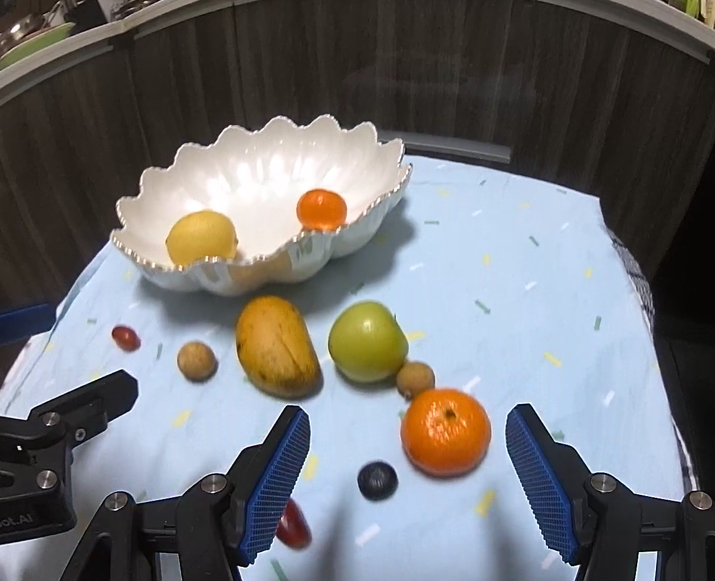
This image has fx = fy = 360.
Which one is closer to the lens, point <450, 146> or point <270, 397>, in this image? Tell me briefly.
The closer one is point <270, 397>.
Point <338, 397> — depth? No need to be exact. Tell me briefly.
It's about 22 cm away.
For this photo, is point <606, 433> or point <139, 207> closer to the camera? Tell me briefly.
Point <606, 433> is closest.
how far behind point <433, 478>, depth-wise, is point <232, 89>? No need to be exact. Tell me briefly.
Depth difference is 54 cm.
